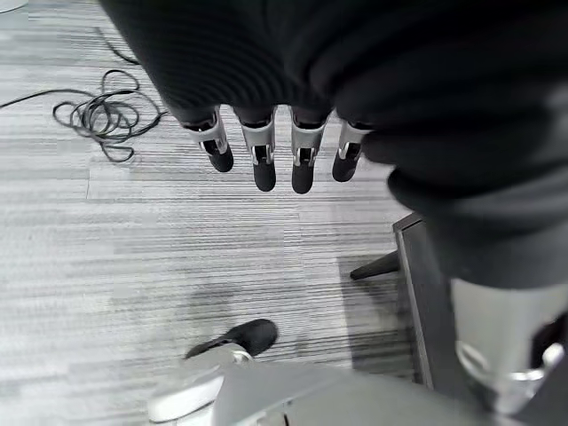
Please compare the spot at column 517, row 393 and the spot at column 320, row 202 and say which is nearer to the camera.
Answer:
The closer one is the spot at column 517, row 393.
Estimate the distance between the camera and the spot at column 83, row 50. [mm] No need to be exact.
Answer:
Estimated at 691 mm.
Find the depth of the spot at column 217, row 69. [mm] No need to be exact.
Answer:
I'd say 63 mm.
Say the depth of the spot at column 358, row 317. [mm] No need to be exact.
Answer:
I'd estimate 648 mm.
